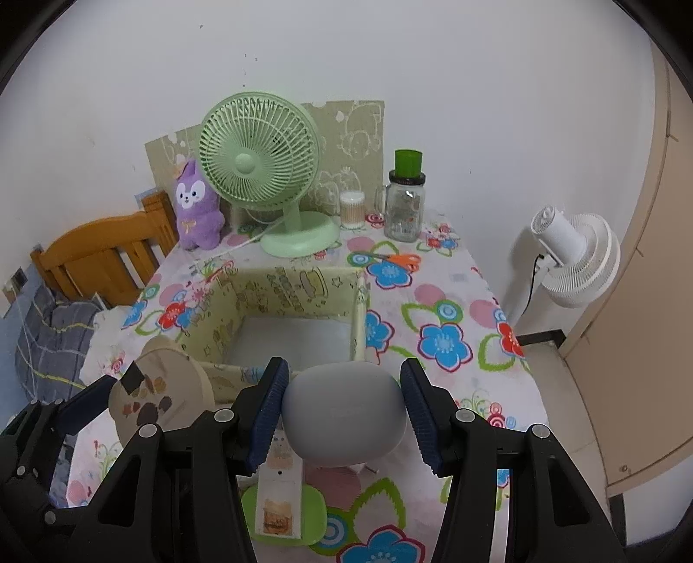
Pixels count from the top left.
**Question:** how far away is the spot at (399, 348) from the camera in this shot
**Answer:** About 35.3 centimetres

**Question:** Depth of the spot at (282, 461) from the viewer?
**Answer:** About 22.5 centimetres

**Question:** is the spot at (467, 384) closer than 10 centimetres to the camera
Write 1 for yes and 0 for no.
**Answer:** 0

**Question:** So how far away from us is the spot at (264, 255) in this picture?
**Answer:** About 53.2 centimetres

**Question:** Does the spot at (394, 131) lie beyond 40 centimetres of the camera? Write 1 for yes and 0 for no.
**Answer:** 1

